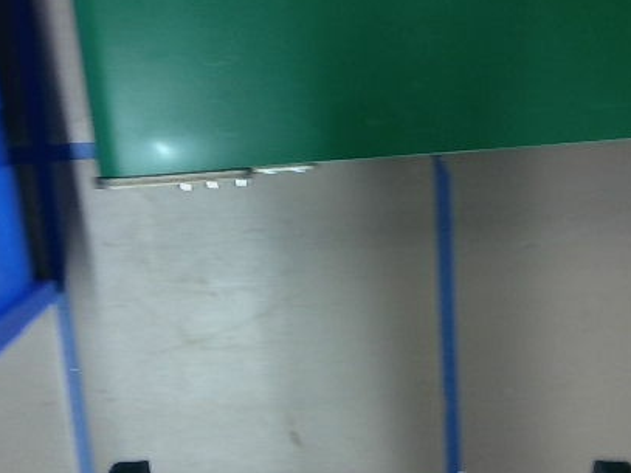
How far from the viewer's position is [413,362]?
0.460 meters

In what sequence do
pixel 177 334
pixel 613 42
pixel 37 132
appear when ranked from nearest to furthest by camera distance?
1. pixel 613 42
2. pixel 37 132
3. pixel 177 334

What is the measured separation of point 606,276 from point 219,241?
24.2 cm

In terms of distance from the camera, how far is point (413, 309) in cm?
45.2

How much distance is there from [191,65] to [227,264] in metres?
0.138

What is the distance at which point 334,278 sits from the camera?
1.469ft

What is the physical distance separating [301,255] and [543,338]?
163 millimetres

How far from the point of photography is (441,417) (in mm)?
469

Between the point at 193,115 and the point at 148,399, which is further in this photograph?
the point at 148,399

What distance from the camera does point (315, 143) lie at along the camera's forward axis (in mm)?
360

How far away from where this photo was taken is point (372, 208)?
43.8cm

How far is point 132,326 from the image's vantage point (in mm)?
454

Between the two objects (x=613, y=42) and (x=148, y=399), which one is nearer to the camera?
(x=613, y=42)

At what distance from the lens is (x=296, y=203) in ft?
1.434

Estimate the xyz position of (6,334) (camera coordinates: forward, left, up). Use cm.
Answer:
(37.4, 15.9, -5.0)

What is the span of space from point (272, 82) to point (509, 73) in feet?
0.385

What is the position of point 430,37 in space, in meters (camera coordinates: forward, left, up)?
(0.349, -0.056, 0.097)

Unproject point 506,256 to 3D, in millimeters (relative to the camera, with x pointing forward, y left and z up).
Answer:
(445, -118, -12)

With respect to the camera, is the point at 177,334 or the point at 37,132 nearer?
the point at 37,132

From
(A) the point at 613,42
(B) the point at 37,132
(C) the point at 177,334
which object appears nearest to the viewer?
(A) the point at 613,42

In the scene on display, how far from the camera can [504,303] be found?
1.483 ft

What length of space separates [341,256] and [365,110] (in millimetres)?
116

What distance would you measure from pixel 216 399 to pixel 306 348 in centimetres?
6.7
